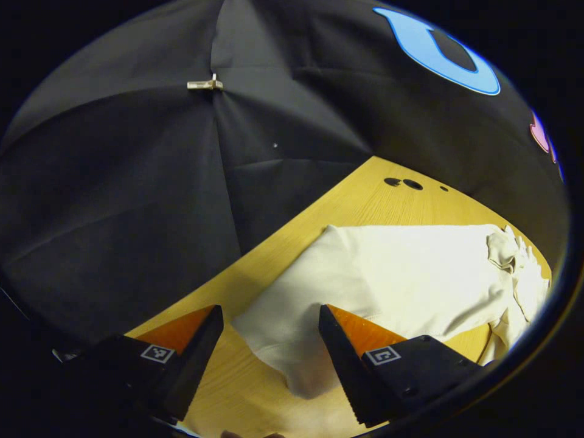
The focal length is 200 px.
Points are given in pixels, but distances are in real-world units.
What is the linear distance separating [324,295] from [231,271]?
0.327 feet

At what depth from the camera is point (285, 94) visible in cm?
41.3

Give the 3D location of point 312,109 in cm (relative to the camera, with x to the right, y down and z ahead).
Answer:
(6.2, -33.3, 44.6)

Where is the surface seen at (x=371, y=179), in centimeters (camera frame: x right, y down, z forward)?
(18.0, -10.0, 40.6)

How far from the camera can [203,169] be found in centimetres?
42.4

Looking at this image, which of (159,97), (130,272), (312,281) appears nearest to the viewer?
(312,281)

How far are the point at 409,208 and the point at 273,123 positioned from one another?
1.317ft

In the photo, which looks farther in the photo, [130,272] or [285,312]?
[130,272]

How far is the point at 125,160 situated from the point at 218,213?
28.6 centimetres

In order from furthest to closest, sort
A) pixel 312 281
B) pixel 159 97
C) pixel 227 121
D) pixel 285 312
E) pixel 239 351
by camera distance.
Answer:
pixel 227 121 > pixel 159 97 > pixel 312 281 > pixel 285 312 > pixel 239 351

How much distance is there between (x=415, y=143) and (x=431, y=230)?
30.4cm

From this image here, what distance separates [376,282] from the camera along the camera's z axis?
180mm

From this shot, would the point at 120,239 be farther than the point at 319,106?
No

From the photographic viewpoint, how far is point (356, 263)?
20.0cm

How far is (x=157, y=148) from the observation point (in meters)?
0.331

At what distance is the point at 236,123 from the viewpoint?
1.415 feet

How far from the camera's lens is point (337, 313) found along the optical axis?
0.406 ft

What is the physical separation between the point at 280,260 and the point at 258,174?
0.374 m

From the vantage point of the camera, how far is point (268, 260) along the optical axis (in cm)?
21.0

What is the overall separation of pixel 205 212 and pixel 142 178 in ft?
0.620

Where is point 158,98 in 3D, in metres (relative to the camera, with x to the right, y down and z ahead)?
(-0.285, -0.312, 0.273)

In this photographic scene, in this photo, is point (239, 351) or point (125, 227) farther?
point (125, 227)

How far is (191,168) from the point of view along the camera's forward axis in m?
0.404
